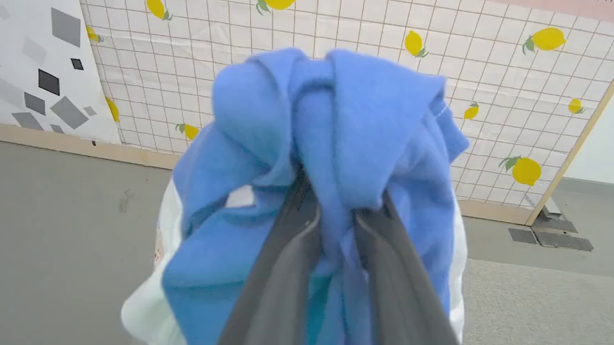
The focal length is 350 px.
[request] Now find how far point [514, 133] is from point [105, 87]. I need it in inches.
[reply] 41.4 in
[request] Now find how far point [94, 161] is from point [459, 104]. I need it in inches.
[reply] 41.9 in
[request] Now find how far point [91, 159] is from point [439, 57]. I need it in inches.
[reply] 41.1 in
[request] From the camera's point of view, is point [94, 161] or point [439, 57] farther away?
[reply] point [94, 161]
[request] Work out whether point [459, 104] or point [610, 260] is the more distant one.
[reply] point [610, 260]
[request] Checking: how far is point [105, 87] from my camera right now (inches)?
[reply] 35.6 in
